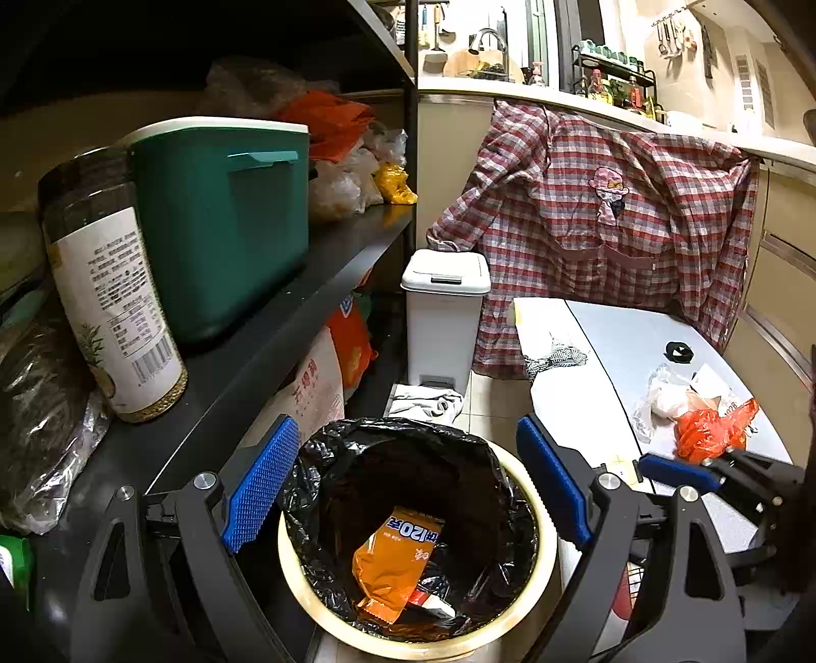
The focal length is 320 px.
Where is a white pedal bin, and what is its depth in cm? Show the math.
Location: (443, 311)
Edge pixels: (406, 310), (478, 326)
Size in pixels = √((478 − 406)² + (326 − 310)²) = 74 px
True size ≈ 16.7 cm
Depth = focal length × true size ÷ size in pixels = 320 × 16.7 ÷ 74 = 72.2 cm
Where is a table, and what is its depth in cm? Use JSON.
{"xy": [612, 347], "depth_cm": 48.9}
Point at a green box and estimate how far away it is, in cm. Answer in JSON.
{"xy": [224, 224], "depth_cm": 18.4}
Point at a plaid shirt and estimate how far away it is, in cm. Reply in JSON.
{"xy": [612, 214], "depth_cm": 65.4}
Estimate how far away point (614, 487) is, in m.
0.063
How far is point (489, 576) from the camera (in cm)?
28.8
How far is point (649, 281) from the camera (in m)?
0.641
